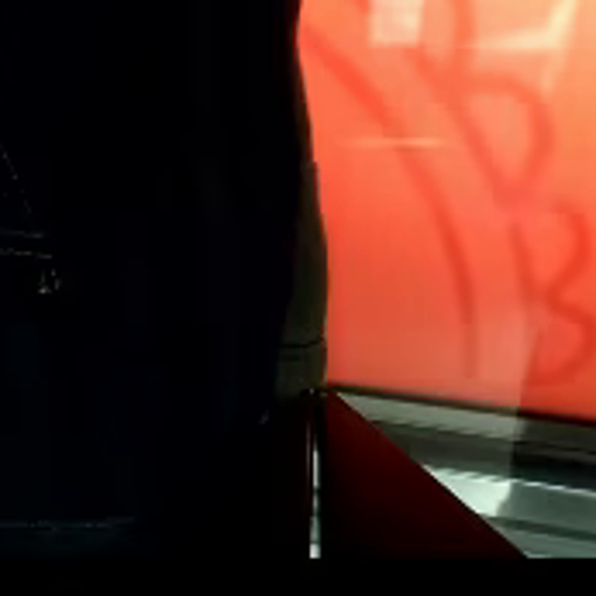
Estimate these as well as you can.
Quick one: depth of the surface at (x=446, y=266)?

25.2 centimetres

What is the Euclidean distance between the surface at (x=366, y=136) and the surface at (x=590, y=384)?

11.5 centimetres

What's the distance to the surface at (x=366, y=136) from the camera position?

22.6 centimetres

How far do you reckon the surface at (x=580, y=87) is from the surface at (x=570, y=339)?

8.9 centimetres

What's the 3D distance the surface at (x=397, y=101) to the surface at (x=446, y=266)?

5.8 centimetres

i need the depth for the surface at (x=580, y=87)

20.0 centimetres

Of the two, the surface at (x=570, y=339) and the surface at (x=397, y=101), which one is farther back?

the surface at (x=570, y=339)

